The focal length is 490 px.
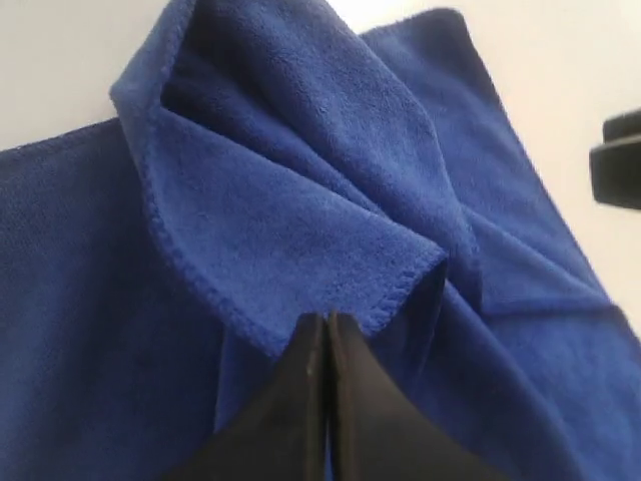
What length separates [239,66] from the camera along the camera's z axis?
0.661ft

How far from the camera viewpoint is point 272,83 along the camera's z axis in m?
0.20

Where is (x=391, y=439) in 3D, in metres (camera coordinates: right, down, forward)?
(0.010, 0.030, 0.068)

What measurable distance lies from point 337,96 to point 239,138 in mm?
46

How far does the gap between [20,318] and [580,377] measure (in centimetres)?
23.6

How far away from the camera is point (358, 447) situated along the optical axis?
66 millimetres

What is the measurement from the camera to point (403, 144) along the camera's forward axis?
0.22m

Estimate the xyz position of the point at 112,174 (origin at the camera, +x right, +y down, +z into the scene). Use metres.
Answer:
(-0.076, -0.016, 0.182)

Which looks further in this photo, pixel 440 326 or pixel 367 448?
pixel 440 326

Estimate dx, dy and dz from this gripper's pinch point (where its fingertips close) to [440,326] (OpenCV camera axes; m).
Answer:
(0.048, 0.012, 0.083)

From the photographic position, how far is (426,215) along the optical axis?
0.20 meters

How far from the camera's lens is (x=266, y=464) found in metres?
0.06

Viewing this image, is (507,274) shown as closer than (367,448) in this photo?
No

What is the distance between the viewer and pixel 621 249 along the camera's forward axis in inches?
11.16

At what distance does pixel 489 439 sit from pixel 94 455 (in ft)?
0.49

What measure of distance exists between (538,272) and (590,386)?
5.9 centimetres

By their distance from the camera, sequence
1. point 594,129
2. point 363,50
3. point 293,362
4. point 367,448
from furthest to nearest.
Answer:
point 594,129
point 363,50
point 293,362
point 367,448

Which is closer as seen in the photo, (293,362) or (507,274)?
(293,362)

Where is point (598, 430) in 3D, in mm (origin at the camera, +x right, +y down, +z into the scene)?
(129, 98, 230)

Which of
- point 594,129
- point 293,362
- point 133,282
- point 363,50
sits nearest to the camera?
point 293,362

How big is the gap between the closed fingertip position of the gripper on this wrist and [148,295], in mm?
80

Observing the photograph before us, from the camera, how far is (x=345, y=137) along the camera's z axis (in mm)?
201

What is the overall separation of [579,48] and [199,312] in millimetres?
306

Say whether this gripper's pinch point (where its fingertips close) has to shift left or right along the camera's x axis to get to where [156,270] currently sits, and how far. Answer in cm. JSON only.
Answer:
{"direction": "left", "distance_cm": 5.9}

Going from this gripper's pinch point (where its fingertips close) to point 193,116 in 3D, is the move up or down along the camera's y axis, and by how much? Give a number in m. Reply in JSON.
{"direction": "up", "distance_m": 0.071}

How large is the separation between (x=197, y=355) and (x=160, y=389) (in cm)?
1.5

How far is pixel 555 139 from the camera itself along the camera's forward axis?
0.29 meters
